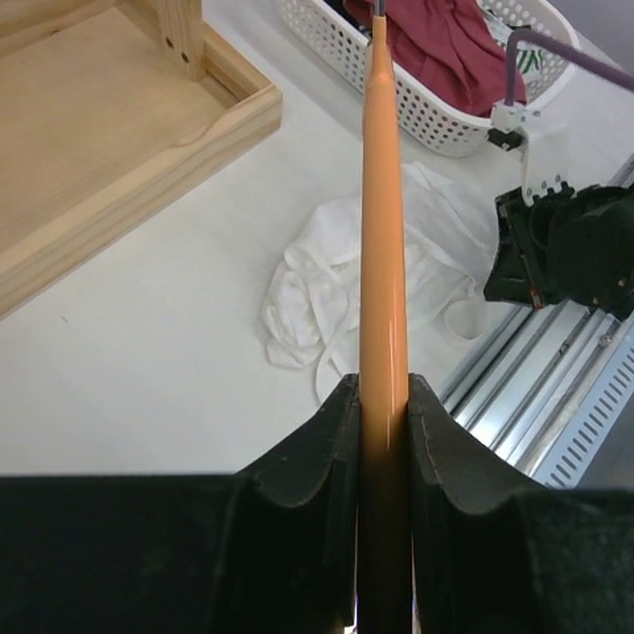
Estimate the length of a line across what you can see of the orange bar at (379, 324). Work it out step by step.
Real size ≈ 1.1 cm
Endpoints: (361, 324), (406, 324)
Size in the image = 406 − 361 = 45 px
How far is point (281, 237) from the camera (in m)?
0.51
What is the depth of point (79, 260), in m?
0.44
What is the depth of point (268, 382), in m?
0.45
